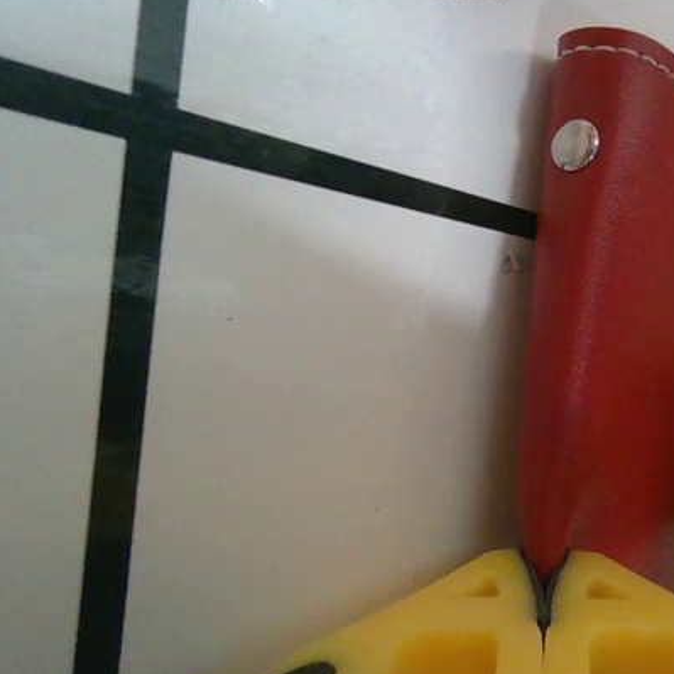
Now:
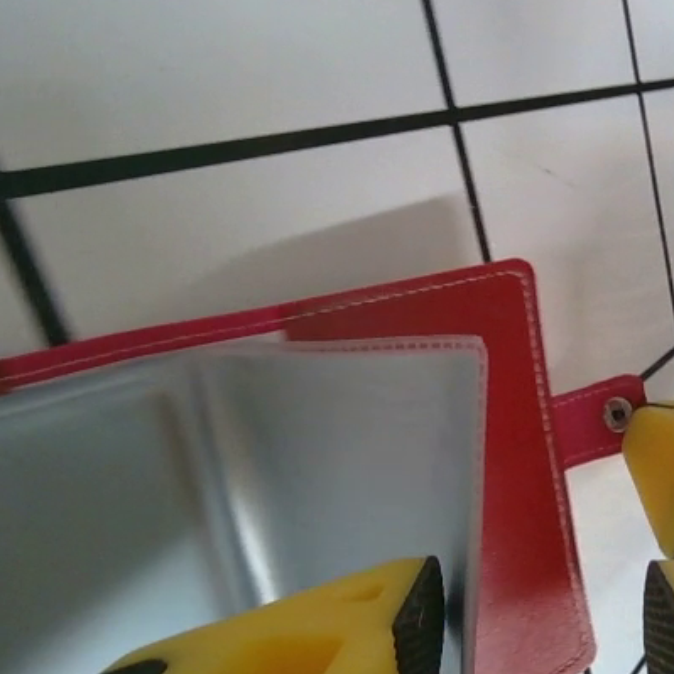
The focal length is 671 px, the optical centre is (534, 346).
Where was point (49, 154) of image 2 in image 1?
out of view
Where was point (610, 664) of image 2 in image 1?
out of view
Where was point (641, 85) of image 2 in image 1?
out of view
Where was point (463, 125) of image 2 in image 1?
out of view
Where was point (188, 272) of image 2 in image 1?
out of view
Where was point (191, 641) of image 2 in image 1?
on the gripper
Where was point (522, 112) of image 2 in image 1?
out of view
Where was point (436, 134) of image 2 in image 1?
out of view
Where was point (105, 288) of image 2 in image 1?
out of view
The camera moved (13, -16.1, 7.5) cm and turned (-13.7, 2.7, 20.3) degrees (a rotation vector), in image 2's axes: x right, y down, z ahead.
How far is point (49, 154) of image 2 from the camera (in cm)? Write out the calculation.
In image 1: out of view, so can't triangulate
Depth ≈ 10.2 cm
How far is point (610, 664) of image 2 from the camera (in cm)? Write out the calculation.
In image 1: out of view, so can't triangulate
Depth ≈ 23.1 cm
